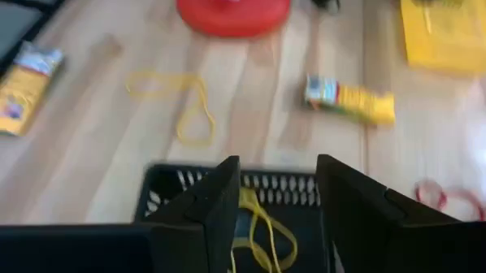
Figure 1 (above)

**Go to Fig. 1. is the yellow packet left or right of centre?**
right

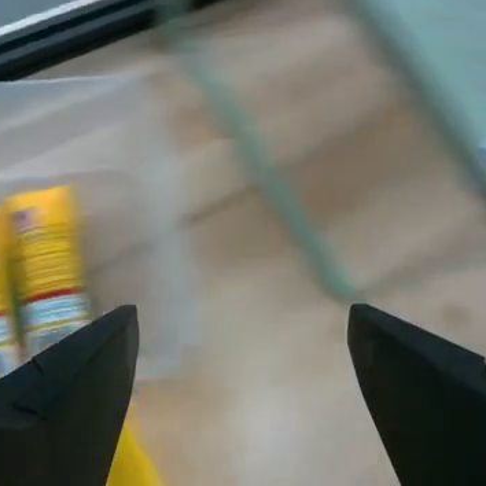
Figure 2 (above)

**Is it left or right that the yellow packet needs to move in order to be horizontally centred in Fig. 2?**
right

